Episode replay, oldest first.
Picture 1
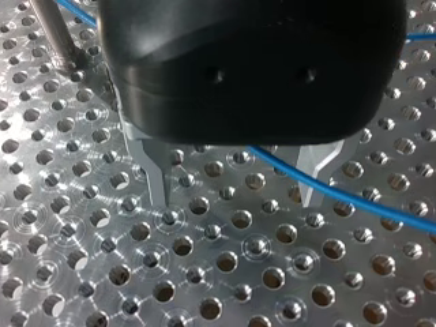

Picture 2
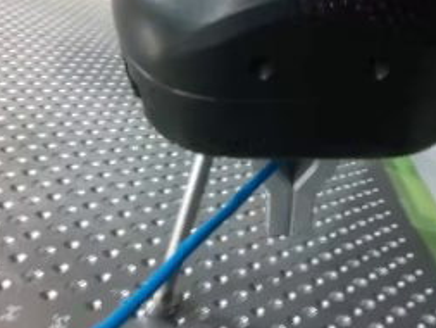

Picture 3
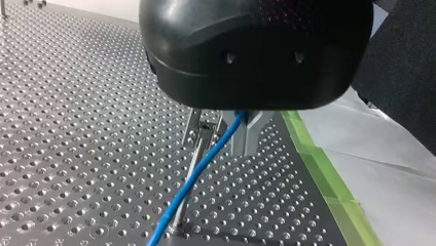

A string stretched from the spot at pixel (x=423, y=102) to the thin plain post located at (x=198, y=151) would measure 67.5 cm.
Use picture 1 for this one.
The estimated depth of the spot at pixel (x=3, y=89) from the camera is 22.4 cm.
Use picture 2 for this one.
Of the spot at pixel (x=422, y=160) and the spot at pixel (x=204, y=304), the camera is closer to the spot at pixel (x=204, y=304).
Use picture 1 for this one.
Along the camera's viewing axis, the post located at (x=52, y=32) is 20.8 cm out.
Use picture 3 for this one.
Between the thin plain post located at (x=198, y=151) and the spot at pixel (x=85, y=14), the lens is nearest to the thin plain post located at (x=198, y=151).
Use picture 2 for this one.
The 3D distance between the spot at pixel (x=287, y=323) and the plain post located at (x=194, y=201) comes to 9.1 cm.
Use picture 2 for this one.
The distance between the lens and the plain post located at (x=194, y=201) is 22.2 cm.
